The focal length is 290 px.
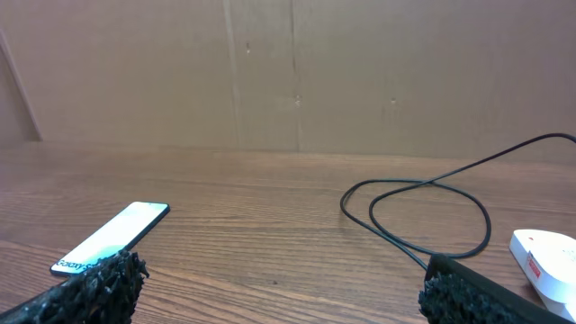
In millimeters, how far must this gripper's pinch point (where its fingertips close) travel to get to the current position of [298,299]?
236

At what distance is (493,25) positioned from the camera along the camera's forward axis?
1.546 feet

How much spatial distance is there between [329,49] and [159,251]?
1.491 feet

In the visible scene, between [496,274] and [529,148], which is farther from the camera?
[529,148]

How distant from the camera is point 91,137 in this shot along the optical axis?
0.840 meters

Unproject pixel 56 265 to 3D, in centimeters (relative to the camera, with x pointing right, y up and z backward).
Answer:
(-29.4, -13.4, -37.1)

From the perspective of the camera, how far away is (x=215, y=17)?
23.63 inches

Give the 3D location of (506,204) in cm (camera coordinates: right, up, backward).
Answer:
(32.3, -6.4, -42.3)

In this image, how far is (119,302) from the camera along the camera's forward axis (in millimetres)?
83

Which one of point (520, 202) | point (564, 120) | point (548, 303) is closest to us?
point (548, 303)

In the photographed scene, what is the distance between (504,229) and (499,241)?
3.0 centimetres

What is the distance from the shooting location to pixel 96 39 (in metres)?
0.704

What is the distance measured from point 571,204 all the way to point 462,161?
0.172 m

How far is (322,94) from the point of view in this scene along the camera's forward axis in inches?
23.60

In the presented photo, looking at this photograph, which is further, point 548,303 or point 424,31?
point 424,31

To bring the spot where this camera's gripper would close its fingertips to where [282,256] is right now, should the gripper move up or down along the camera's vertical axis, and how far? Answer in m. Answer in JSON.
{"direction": "down", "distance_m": 0.084}

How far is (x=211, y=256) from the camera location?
14.71 inches

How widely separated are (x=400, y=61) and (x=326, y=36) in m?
0.146

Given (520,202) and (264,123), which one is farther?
(264,123)

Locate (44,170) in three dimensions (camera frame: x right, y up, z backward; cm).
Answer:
(-56.8, -2.3, -68.1)

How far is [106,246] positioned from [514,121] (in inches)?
27.23

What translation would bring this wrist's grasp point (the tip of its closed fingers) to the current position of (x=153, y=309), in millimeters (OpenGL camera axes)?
(-139, -122, -211)

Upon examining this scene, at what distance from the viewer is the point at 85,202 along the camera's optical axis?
53.0cm

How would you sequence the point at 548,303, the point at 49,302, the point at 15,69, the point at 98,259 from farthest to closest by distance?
1. the point at 15,69
2. the point at 98,259
3. the point at 548,303
4. the point at 49,302

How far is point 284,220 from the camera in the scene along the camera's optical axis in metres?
0.432

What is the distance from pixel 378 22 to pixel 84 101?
0.774 metres

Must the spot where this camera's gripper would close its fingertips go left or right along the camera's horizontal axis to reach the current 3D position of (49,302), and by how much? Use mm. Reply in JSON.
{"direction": "left", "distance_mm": 49}
